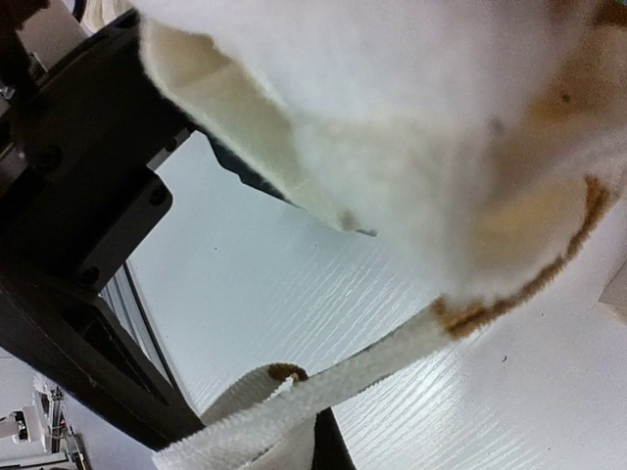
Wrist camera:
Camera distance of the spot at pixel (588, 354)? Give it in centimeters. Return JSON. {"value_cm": 10.3}
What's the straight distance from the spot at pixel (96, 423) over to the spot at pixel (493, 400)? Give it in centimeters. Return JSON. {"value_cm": 57.6}
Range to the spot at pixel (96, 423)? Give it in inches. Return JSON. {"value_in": 16.7}
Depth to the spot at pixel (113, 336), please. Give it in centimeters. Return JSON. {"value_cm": 8.5}
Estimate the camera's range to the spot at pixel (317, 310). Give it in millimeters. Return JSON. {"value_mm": 191}
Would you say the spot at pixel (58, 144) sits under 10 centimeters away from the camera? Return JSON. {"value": true}
